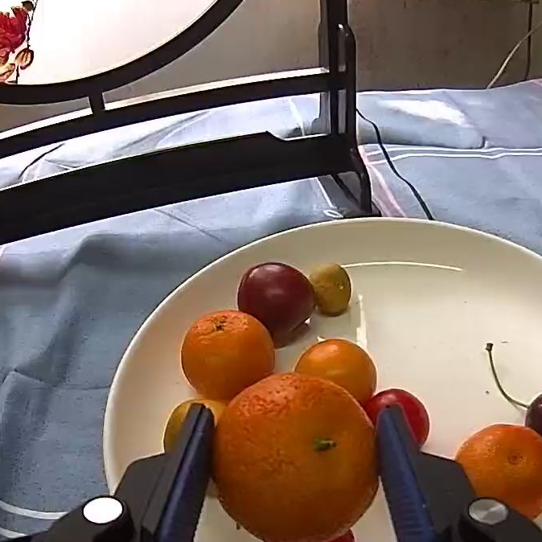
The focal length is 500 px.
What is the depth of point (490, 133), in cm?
48.4
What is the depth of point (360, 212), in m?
0.34
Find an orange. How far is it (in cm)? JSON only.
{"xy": [293, 457], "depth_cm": 10.4}
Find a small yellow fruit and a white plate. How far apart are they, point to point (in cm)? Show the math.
Small yellow fruit: at (330, 280), depth ~ 27.2 cm
White plate: at (437, 291), depth ~ 28.6 cm
Difference across the image ~ 6.5 cm
Depth difference = 28.6 - 27.2 = 1.4 cm
Straight-line distance = sqrt(difference across the image**2 + depth difference**2) = sqrt(6.5**2 + 1.4**2) = 6.6 cm
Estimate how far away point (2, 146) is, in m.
0.29
